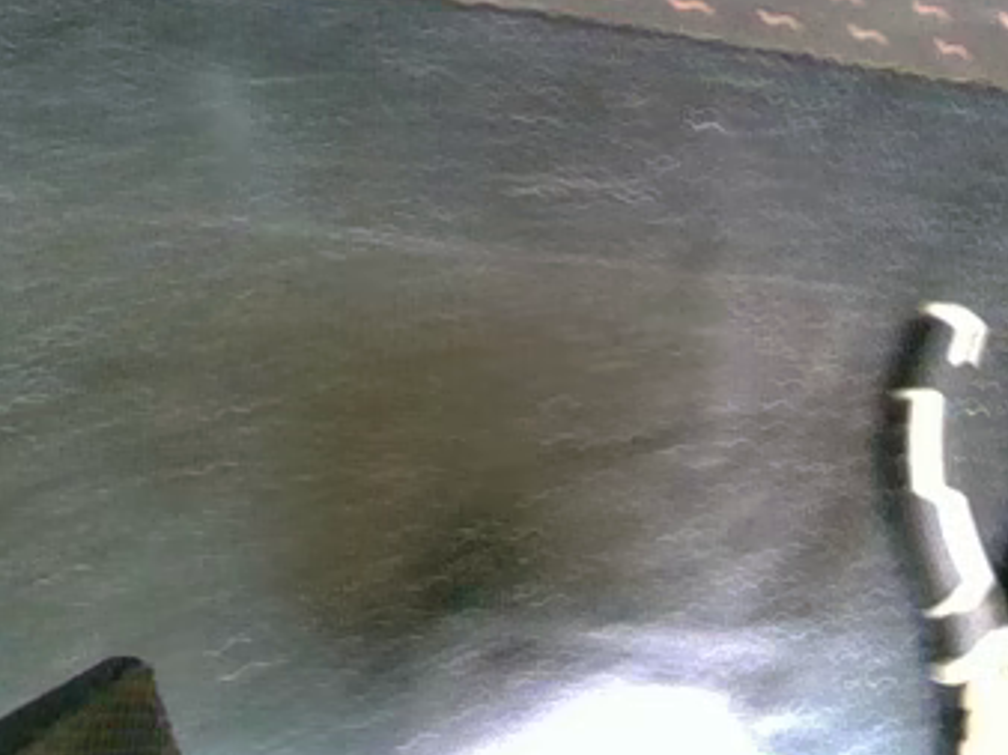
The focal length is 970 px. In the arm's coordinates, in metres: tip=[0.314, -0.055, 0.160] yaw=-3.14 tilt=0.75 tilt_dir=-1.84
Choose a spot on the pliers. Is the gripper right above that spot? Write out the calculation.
Pliers: pixel (1000, 666)
Where the gripper would land: (501, 647)
Error right in the picture ≈ 0.128 m
Error up in the picture ≈ -0.001 m
Picture right, in the arm's axes = (cos(yaw), sin(yaw)) = (cos(-3.14), sin(-3.14)) = (-1.000, -0.002)
Picture up, in the arm's axes = (-sin(yaw), cos(yaw)) = (0.002, -1.000)
Move = error right × picture right + error up × picture up = 0.128 × (-1.000, -0.002) + (-0.001) × (0.002, -1.000) = (-0.128, 0.001) m
Target = tip + move = (0.314, -0.055) + (-0.128, 0.001) = (0.186, -0.054) m
Length of the move = √((-0.128)² + 0.001²) = 0.128 m
Lined up (within 0.02 m)? 0.128 ≥ 0.02, so no
